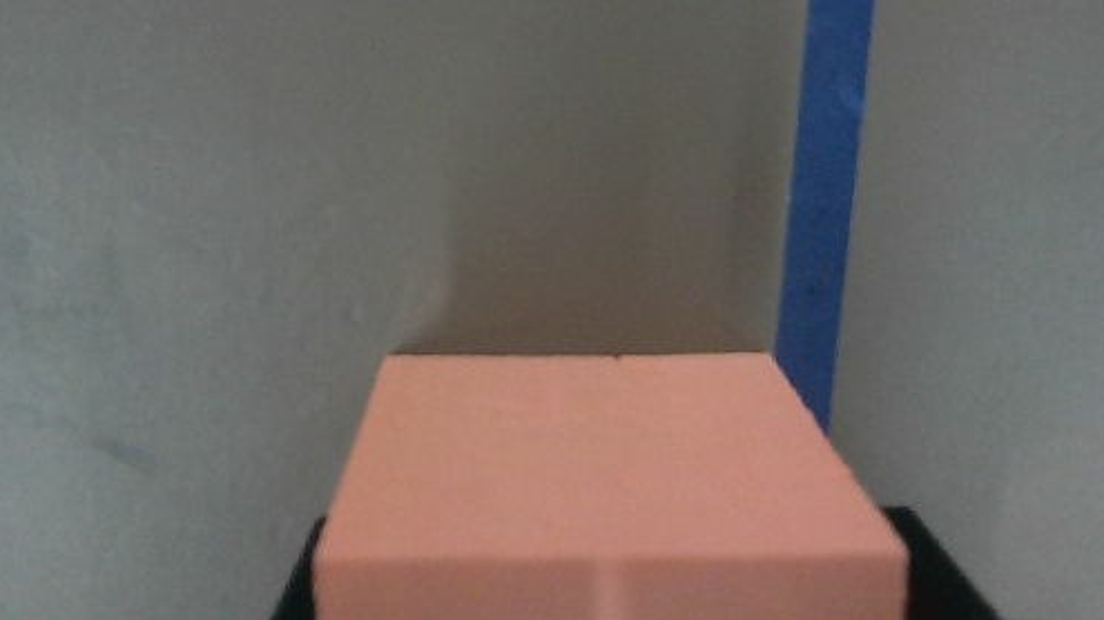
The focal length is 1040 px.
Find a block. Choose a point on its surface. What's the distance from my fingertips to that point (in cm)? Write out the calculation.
Where the fingertips would meet: at (610, 555), depth ~ 16.0 cm
Block: at (565, 534), depth ~ 10.9 cm
Forward = object depth - fingertip depth = 10.9 - 16.0 = -5.1 cm
Right of the fingertips ~ -0.9 cm
Down from the fingertips ~ -2.1 cm
Straight-line distance = sqrt(forward**2 + right**2 + down**2) = sqrt((-5.1)**2 + (-0.9)**2 + (-2.1)**2) = 5.6 cm
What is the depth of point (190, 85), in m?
0.154
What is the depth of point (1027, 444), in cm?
16.9
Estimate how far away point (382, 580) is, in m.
0.107
